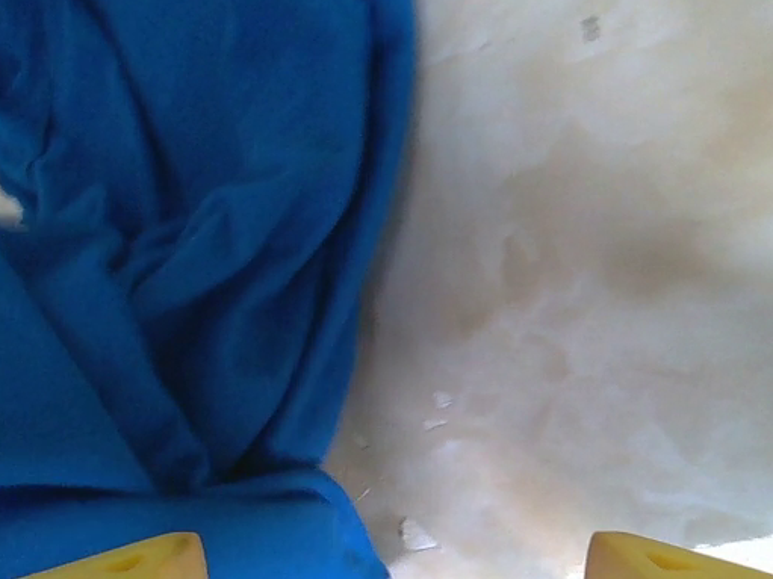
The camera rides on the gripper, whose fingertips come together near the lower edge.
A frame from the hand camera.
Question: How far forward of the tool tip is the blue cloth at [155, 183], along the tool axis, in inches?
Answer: The approach-axis offset between the TCP and the blue cloth at [155, 183] is 9 inches.

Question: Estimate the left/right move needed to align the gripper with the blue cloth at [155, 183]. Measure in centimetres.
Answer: The left/right displacement of the blue cloth at [155, 183] relative to the tool tip is 12 centimetres to the left.

